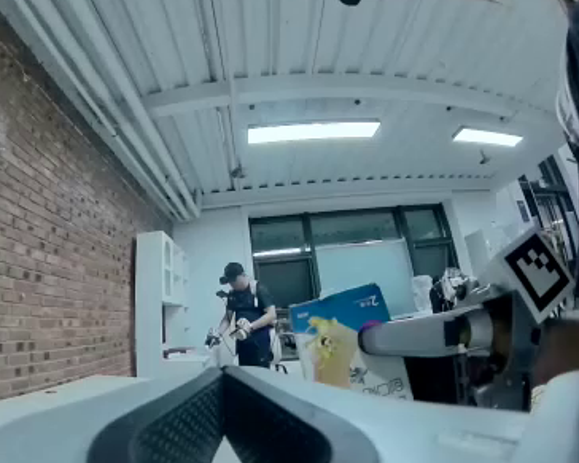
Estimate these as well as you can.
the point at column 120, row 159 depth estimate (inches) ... 71.7
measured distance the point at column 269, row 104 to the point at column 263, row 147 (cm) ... 65.7
